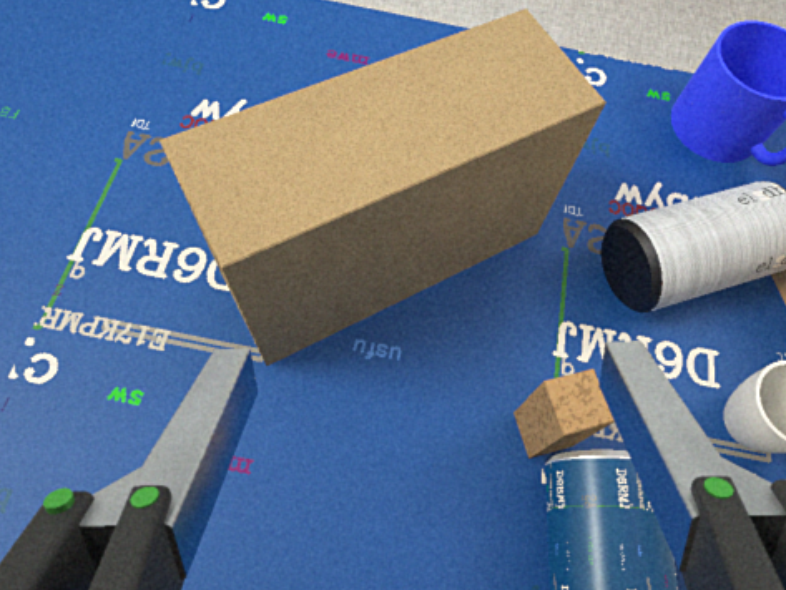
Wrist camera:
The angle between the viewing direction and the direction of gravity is 24°.
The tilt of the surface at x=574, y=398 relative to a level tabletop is 0°.
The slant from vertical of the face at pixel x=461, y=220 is 0°.
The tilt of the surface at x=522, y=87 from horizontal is 0°.
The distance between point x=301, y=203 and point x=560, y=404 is 17 cm.
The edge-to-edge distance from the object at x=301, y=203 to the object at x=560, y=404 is 10 cm.
